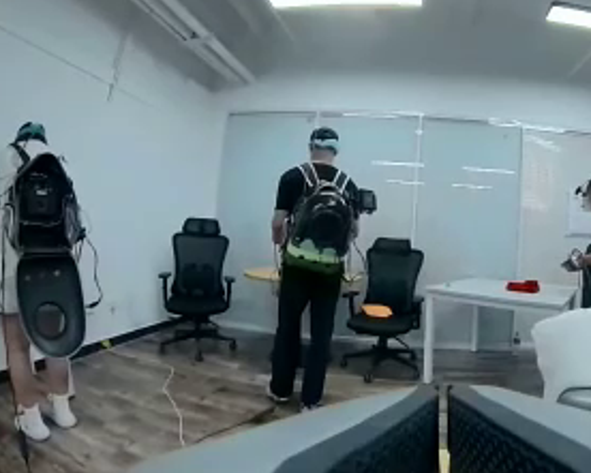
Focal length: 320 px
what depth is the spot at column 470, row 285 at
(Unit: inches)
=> Close to 92.7 inches.
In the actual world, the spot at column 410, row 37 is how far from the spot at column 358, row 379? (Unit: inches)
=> Around 143.1 inches.
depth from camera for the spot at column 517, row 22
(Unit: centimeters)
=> Maybe 269.3 centimeters.
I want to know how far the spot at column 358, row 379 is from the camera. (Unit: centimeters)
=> About 243.4 centimeters.
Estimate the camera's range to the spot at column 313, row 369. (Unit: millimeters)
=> About 2030 millimeters from the camera.
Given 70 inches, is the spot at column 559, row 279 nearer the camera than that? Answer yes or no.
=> No.
